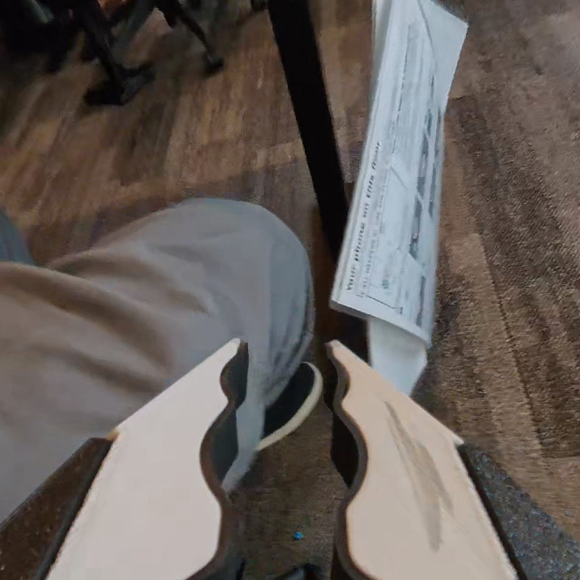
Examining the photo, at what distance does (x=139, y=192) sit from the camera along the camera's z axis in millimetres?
1491

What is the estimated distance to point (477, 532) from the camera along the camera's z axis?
69 millimetres

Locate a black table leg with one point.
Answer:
(293, 45)

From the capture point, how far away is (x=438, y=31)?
60.1cm

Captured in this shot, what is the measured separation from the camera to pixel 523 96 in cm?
127.7

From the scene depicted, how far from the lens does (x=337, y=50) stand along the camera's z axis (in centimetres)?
172.9

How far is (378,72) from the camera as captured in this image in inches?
17.46

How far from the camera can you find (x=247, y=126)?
5.120 feet

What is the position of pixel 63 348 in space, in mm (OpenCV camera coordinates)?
(-98, 28, 206)

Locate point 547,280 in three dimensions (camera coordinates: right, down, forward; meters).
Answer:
(0.464, -0.001, 0.887)

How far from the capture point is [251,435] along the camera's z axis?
11.64 inches
